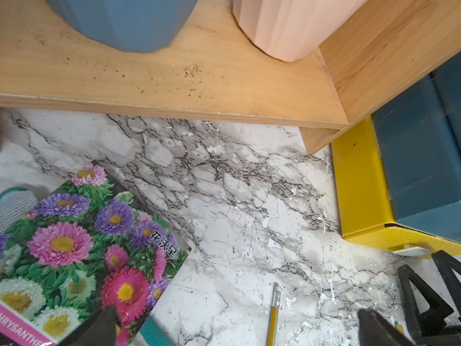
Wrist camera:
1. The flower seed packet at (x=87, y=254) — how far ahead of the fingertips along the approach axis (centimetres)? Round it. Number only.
8
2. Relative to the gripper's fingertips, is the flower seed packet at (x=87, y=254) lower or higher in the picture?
higher
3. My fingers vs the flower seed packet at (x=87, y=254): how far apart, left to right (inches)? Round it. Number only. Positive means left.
+4
